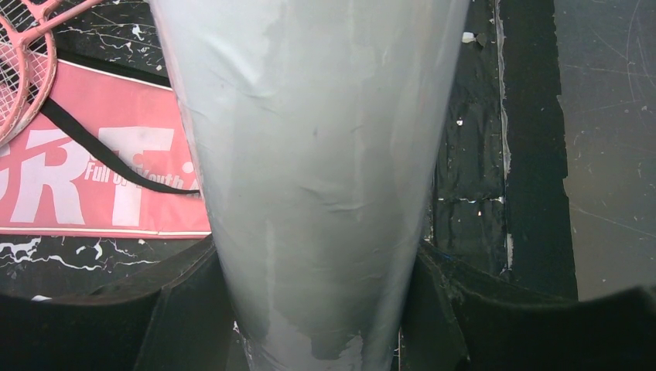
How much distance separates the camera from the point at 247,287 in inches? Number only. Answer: 3.5
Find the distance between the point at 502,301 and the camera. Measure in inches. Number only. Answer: 2.5
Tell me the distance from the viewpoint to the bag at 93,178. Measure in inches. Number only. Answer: 13.4
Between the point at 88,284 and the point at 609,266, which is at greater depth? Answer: point at 88,284
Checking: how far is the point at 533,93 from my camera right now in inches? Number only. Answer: 12.7
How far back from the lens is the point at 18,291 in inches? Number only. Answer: 13.6
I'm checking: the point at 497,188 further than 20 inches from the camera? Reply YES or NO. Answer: NO.
